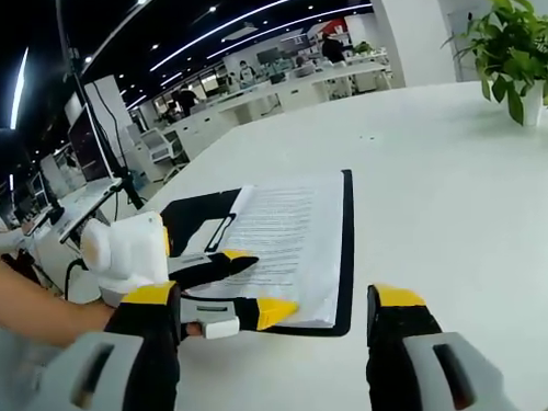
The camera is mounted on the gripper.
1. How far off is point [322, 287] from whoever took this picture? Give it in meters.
I'd estimate 0.230 meters.
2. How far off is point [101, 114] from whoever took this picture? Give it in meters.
I'd estimate 3.210 meters.
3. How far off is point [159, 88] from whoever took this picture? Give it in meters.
I'd estimate 4.971 meters.
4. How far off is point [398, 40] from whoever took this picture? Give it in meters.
I'd estimate 1.783 meters.
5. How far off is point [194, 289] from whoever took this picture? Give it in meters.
I'd estimate 0.285 meters.
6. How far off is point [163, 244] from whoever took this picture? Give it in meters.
I'd estimate 0.167 meters.
